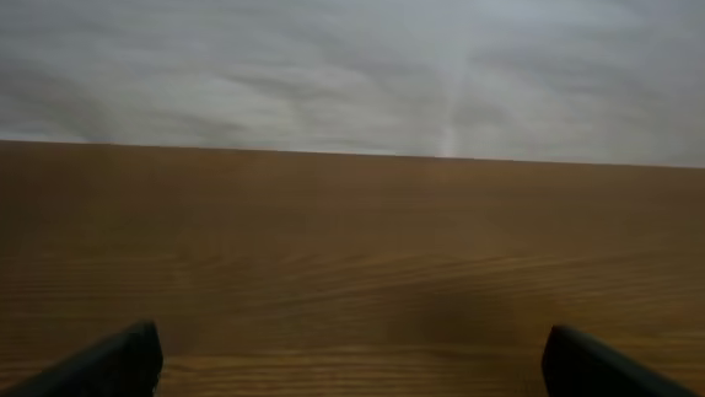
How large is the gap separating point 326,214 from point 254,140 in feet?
0.74

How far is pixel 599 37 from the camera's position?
2.013 ft

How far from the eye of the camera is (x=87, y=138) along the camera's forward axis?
59.1 centimetres

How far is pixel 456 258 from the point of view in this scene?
1.405ft

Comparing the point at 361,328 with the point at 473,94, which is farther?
the point at 473,94

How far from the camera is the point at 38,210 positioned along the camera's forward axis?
42.8 centimetres

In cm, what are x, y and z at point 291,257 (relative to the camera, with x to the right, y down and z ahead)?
(-6.2, 6.0, 40.3)

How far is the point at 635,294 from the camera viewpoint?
1.326 feet

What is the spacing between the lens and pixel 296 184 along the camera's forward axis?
1.764 feet

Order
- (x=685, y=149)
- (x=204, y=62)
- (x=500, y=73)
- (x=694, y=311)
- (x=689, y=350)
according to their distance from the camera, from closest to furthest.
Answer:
(x=689, y=350) → (x=694, y=311) → (x=204, y=62) → (x=500, y=73) → (x=685, y=149)

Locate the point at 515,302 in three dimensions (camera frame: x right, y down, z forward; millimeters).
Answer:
(154, 99, 376)

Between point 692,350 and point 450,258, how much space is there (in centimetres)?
21.7

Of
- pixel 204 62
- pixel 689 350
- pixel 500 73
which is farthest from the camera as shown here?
pixel 500 73

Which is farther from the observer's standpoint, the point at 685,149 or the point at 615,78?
the point at 685,149

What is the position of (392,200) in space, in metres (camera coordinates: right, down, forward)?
(0.052, 0.003, 0.526)

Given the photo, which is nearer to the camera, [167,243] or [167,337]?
[167,337]

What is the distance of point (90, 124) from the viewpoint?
1.911ft

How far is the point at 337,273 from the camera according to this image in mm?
388

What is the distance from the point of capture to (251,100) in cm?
59.8

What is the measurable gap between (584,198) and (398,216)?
300 millimetres

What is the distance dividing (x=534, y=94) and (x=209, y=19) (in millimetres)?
507

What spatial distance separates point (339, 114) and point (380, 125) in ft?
0.22

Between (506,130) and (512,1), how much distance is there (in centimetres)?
19.8
